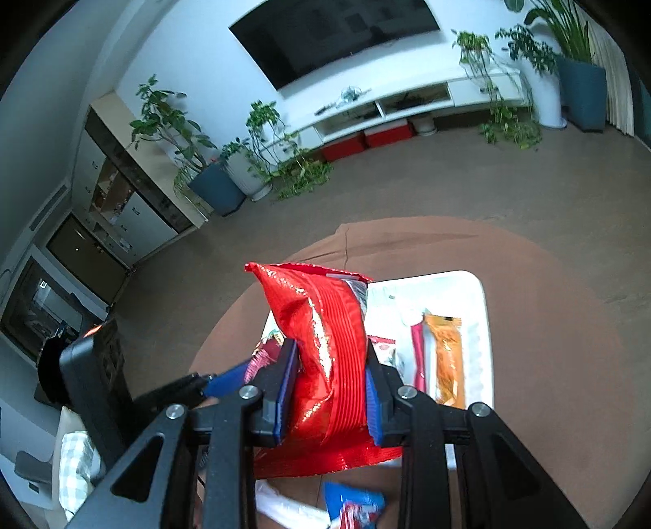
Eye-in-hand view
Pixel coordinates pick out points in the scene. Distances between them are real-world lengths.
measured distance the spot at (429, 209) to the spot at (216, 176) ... 182.0 cm
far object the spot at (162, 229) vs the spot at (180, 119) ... the spot at (162, 229)
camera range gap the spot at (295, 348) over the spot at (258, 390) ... 2.5 cm
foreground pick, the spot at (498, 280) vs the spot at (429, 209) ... the spot at (498, 280)
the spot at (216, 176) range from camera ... 193.3 cm
